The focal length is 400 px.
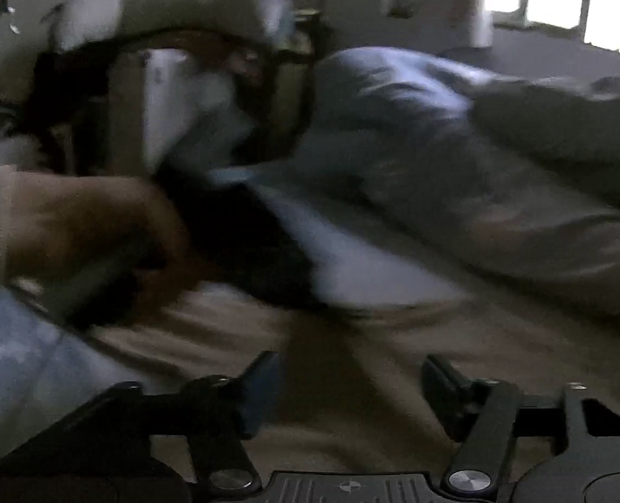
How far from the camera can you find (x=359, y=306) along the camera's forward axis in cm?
47.9

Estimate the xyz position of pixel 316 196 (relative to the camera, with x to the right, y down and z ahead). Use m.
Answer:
(0.012, -0.113, 0.831)

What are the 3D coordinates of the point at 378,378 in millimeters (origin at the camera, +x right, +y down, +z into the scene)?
(65, 122, 371)

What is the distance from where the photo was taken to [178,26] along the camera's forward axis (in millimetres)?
1068

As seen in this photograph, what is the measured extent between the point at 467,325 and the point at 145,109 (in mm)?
1040

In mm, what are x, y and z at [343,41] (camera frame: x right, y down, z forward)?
(109, -792, 1366)

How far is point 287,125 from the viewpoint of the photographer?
4.487 feet

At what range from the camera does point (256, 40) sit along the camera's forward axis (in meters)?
1.053

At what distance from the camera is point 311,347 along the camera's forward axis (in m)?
0.411

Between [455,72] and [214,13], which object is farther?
[214,13]

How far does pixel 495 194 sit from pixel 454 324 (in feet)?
0.819

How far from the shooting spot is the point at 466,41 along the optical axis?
1048 millimetres

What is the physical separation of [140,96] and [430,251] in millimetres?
962

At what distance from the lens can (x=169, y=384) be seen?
34.4 cm

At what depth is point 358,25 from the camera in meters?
1.324

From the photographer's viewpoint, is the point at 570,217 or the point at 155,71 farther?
the point at 155,71

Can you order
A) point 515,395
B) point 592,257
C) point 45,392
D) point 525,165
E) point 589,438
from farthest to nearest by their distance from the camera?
1. point 525,165
2. point 592,257
3. point 45,392
4. point 515,395
5. point 589,438

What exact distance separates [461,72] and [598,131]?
14.87 inches

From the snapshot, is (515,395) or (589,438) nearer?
(589,438)

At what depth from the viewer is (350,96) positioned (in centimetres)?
85.6

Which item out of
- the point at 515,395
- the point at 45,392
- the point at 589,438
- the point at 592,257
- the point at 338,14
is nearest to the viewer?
the point at 589,438

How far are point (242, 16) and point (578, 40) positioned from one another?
3.335 feet

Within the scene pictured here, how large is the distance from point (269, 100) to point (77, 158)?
0.784 m
